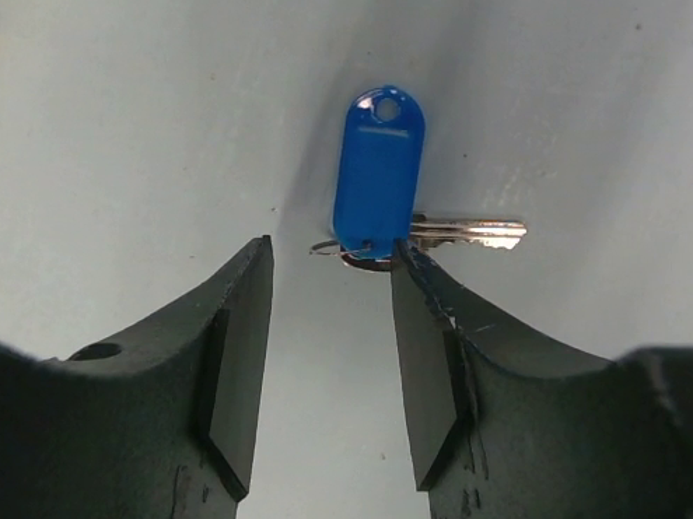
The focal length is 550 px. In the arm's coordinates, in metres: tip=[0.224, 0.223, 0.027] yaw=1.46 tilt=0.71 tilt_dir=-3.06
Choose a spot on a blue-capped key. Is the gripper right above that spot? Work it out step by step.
Blue-capped key: pixel (382, 123)
Spot straight below the gripper: (338, 239)
Error right in the image ≈ 0.012 m
Error up in the image ≈ 0.034 m
Image right, in the arm's axes = (cos(yaw), sin(yaw)) = (cos(1.46), sin(1.46)) = (0.111, 0.994)
Image up, in the arm's axes = (-sin(yaw), cos(yaw)) = (-0.994, 0.111)
Move = error right × image right + error up × image up = 0.012 × (0.111, 0.994) + 0.034 × (-0.994, 0.111) = (-0.032, 0.016) m
New position = tip + move = (0.224, 0.223) + (-0.032, 0.016) = (0.192, 0.239) m
Length of the move = √((-0.032)² + 0.016²) = 0.036 m
Lined up (within 0.02 m)? 0.036 ≥ 0.02, so no
